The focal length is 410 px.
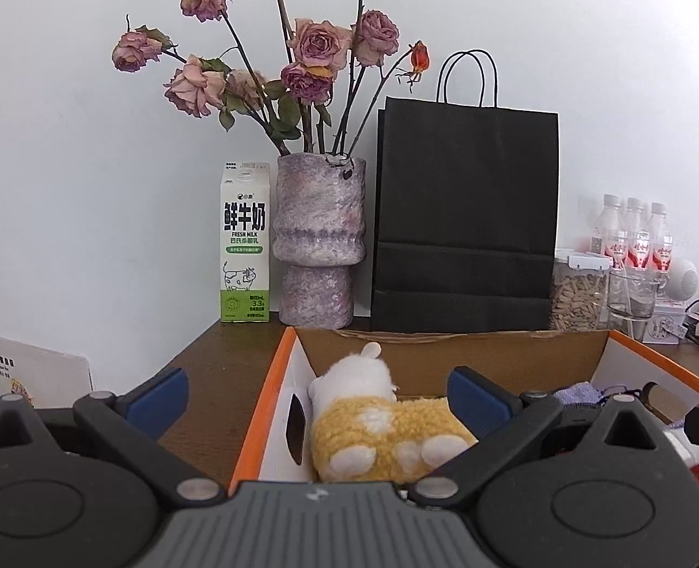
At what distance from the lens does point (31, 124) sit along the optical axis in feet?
2.017

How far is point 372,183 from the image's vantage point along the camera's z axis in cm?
60.2

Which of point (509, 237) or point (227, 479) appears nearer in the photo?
point (227, 479)

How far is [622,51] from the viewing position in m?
0.545

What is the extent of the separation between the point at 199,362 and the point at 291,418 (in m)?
0.230

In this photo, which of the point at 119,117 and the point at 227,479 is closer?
the point at 227,479

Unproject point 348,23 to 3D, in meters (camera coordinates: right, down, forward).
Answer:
(0.006, -0.423, 0.567)

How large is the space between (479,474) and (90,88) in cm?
84.8

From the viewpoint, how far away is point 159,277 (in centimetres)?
66.9

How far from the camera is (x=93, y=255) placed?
667 mm

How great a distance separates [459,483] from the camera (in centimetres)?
6.3

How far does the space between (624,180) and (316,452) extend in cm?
69.7

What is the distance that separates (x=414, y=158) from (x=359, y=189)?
0.279 feet

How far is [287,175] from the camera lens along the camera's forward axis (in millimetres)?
521

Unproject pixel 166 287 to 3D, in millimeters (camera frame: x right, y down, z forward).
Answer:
(-323, 8, 672)

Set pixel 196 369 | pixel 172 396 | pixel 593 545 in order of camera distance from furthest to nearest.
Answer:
1. pixel 196 369
2. pixel 172 396
3. pixel 593 545

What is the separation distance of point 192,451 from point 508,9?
0.767 m

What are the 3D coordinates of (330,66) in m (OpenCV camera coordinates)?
(-0.018, -0.247, 0.418)

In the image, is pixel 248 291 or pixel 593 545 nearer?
pixel 593 545

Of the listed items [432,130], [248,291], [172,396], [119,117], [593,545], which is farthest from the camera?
[119,117]

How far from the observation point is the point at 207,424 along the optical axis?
0.307 metres

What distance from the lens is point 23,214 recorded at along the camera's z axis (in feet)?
2.154

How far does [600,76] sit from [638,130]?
4.82 inches
